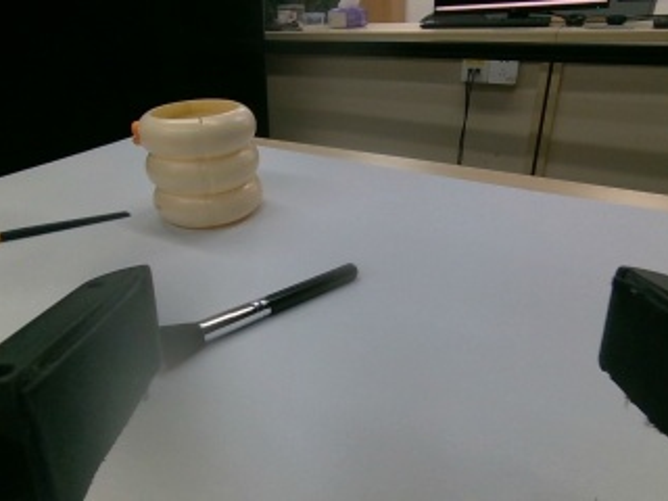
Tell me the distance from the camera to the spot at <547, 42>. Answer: 1.00m
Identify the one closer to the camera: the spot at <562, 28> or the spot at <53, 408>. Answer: the spot at <53, 408>
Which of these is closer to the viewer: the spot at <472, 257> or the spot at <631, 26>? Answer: the spot at <472, 257>
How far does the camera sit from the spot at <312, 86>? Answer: 1.71m
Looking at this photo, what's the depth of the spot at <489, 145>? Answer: 1.50m
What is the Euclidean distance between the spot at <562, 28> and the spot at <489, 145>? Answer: 0.39m
